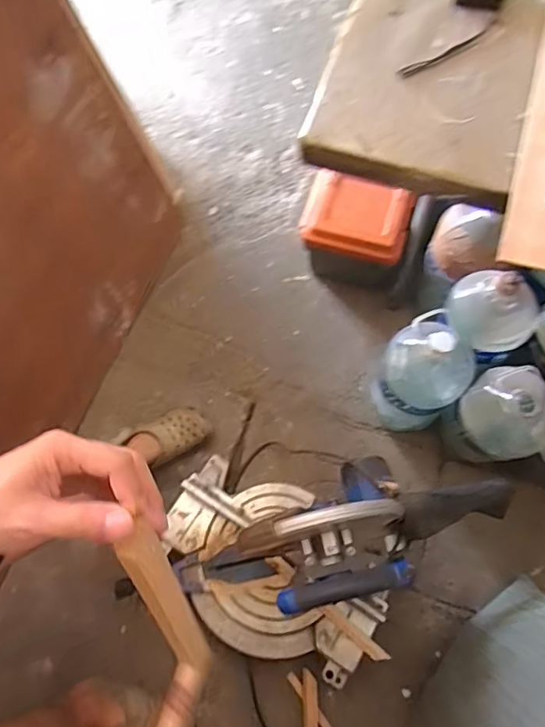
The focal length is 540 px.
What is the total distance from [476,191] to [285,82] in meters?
1.245

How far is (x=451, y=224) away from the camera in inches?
44.56

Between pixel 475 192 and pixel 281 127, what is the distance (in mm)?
1116

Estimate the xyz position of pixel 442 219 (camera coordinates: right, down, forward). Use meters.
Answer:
(0.360, -0.305, 1.149)

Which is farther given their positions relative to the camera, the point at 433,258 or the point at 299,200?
the point at 299,200

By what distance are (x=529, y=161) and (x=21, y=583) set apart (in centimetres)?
125.4

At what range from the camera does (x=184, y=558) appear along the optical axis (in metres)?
1.124

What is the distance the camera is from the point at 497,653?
0.919m

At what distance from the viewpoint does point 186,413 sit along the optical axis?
1249 millimetres

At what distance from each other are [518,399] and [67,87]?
1.039 metres

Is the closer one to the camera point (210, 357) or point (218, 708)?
point (218, 708)

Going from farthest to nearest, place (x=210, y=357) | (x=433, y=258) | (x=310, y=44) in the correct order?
1. (x=310, y=44)
2. (x=210, y=357)
3. (x=433, y=258)

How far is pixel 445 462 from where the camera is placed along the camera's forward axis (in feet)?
4.236

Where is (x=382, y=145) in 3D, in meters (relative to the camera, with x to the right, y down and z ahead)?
(0.137, -0.272, 0.672)

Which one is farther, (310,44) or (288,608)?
(310,44)

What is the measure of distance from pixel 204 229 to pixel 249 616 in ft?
3.233

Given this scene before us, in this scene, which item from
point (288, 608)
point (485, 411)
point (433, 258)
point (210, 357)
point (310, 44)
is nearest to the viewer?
point (288, 608)

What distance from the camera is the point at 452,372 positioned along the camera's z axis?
108.5cm

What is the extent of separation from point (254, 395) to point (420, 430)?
1.338 ft

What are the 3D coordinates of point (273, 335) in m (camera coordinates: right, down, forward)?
(0.001, -0.074, 1.411)

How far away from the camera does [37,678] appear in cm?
113.3

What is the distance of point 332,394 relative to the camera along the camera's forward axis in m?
1.348

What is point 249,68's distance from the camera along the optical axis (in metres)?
1.713
